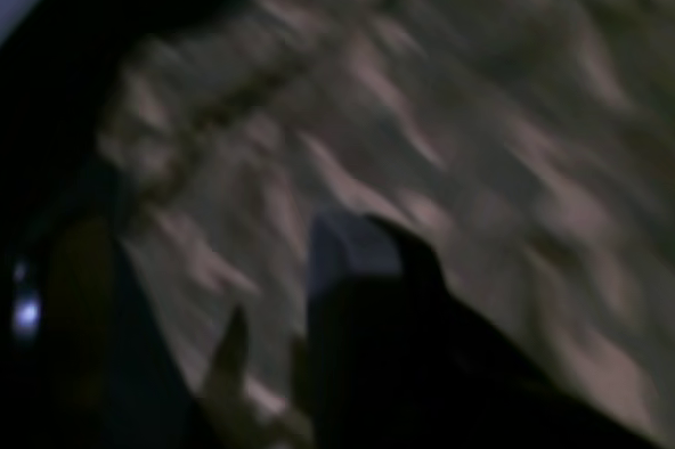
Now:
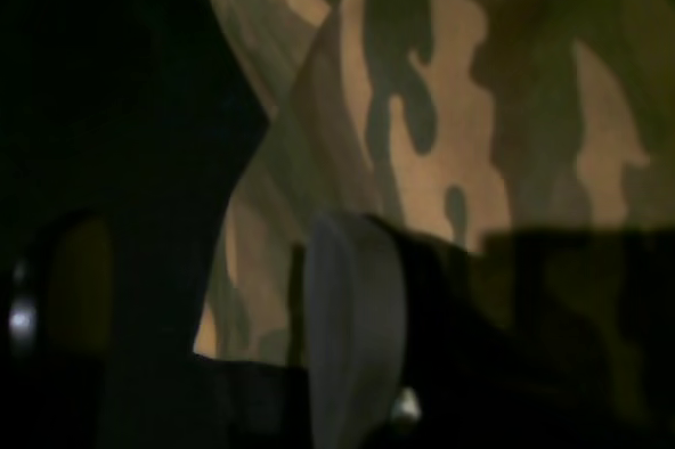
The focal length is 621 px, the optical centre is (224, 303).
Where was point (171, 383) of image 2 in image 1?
out of view
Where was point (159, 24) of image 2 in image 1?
[138, 399]
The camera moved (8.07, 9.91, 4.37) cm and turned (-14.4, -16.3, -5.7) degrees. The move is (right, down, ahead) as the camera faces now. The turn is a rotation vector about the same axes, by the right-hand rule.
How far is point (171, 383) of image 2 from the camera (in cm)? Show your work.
Match in image 1: out of view, so can't triangulate
Depth by eye ~ 26.5 cm
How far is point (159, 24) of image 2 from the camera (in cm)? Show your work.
Match in image 1: (138, 399)
Lens distortion: small
With the camera's turn undone = (138, 399) rotated by (14.4, 16.3, 5.7) degrees = (315, 241)
Parallax in y = 241 - 24 = 217 px
Pixels from centre = 241 - 303 = -62 px
Depth = (focal length * move down - pixels from centre * move ahead) / parallax = (621 * 9.91 - (-62) * 4.37) / 217 = (6154.11 - (-270.94)) / 217 = 6425.05 / 217 = 29.6 cm
